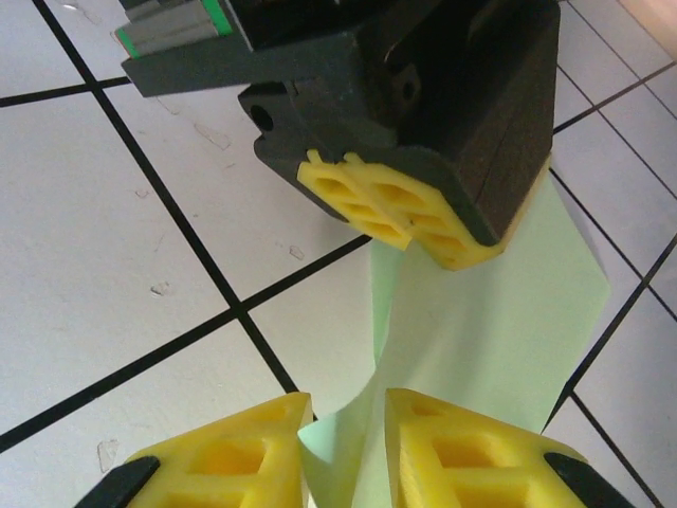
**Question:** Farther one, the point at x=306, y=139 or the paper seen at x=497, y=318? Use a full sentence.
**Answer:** Of the two, the point at x=306, y=139 and the paper seen at x=497, y=318, the farther is the paper seen at x=497, y=318.

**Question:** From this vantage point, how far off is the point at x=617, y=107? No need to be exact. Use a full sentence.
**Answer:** From the viewpoint of this photo, the point at x=617, y=107 is 31 centimetres away.

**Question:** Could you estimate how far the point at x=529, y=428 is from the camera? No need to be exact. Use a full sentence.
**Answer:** The distance from the camera to the point at x=529, y=428 is 16 centimetres.

